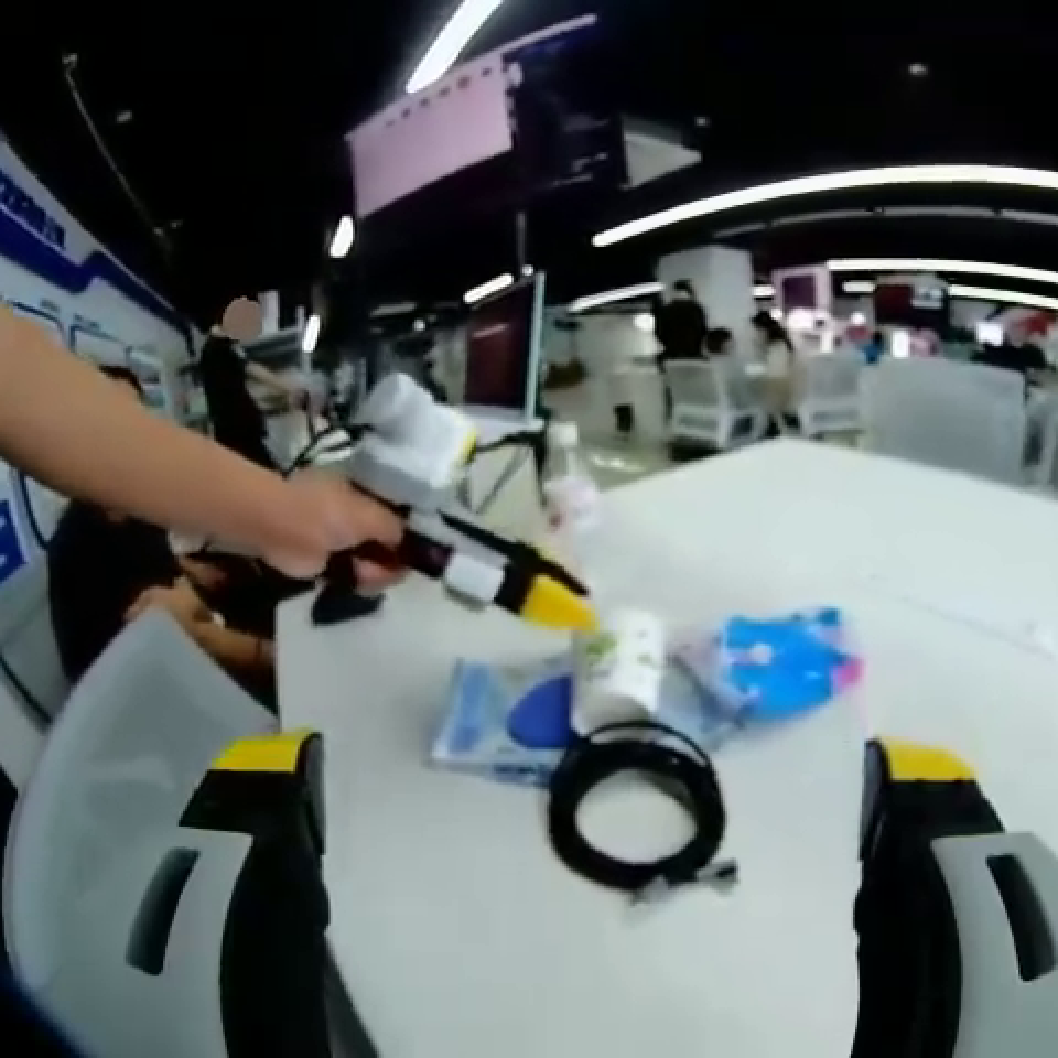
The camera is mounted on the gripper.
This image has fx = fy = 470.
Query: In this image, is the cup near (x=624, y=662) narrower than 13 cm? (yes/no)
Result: yes
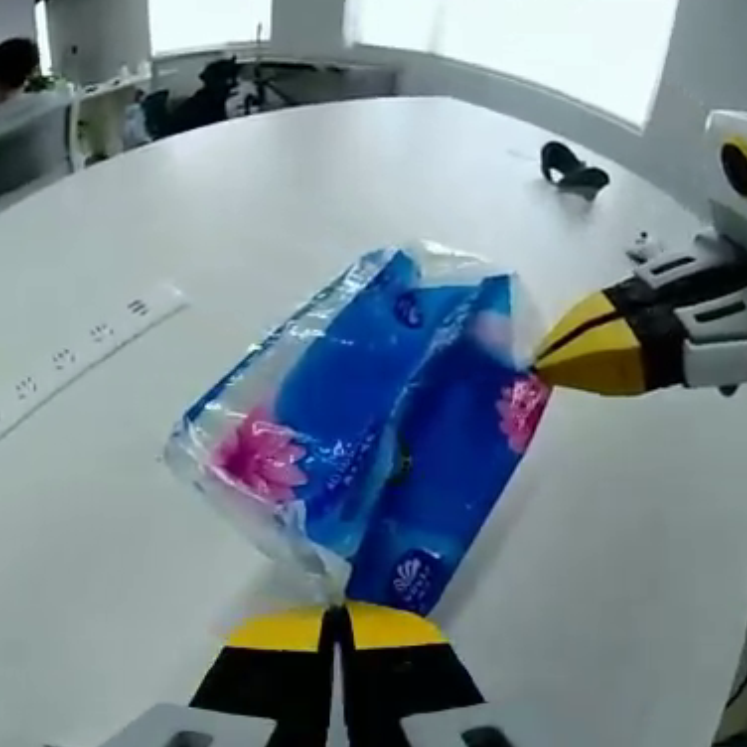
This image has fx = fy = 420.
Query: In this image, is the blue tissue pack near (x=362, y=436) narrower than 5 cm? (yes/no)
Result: no
